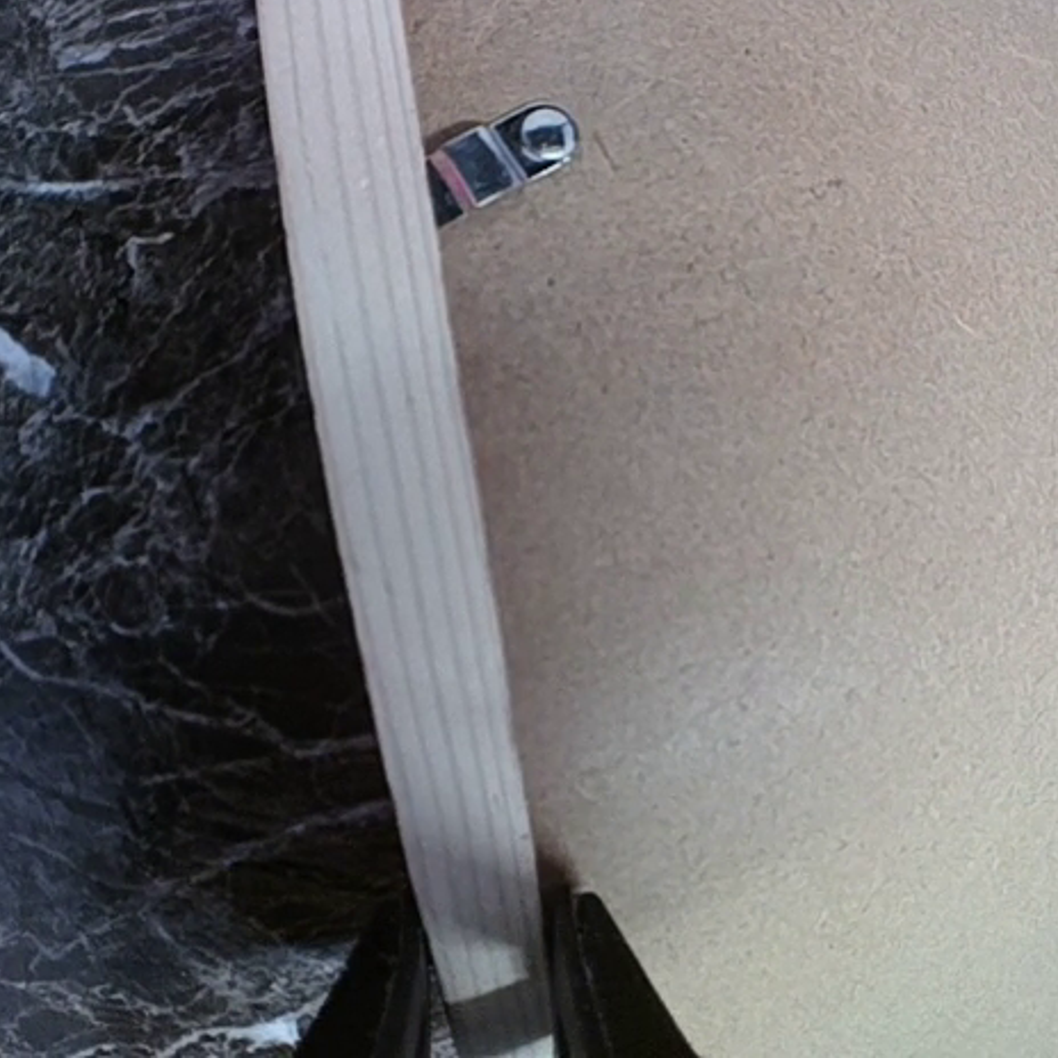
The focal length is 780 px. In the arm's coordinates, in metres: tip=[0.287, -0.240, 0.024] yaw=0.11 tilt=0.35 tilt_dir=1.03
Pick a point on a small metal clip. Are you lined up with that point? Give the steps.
Small metal clip: at (530, 144)
Going straight down, the gripper lands at: (491, 928)
Offset right in the picture ≈ 0.008 m
Offset up in the picture ≈ 0.098 m
Picture right, in the arm's axes = (cos(yaw), sin(yaw)) = (cos(0.11), sin(0.11)) = (0.994, 0.110)
Picture up, in the arm's axes = (-sin(yaw), cos(yaw)) = (-0.110, 0.994)
Move = offset right · picture right + offset up · picture up = 0.008 · (0.994, 0.110) + 0.098 · (-0.110, 0.994) = (-0.003, 0.098) m
New position = tip + move = (0.287, -0.240) + (-0.003, 0.098) = (0.284, -0.142) m
Distance to move = √((-0.003)² + 0.098²) = 0.098 m
Lined up (within 0.02 m)? 0.098 ≥ 0.02, so no
